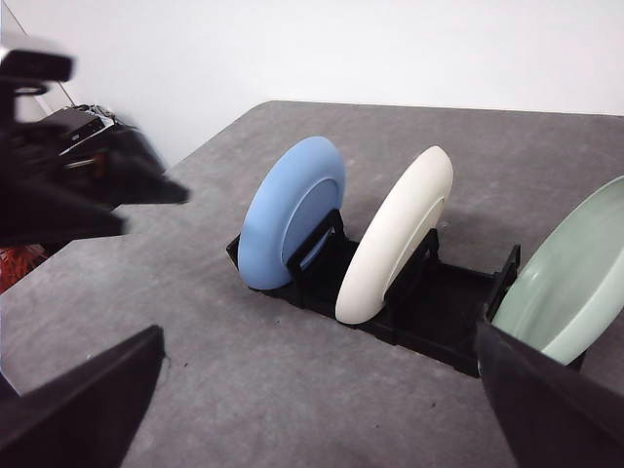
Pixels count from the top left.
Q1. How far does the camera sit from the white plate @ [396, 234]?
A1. It's roughly 35.1 cm from the lens.

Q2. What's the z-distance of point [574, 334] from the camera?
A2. Approximately 27.3 cm.

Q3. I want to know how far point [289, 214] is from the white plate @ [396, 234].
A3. That's roughly 14.6 cm.

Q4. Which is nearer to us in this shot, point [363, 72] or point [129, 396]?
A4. Should be point [129, 396].

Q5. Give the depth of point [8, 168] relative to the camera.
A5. Roughly 25.7 cm from the viewpoint.

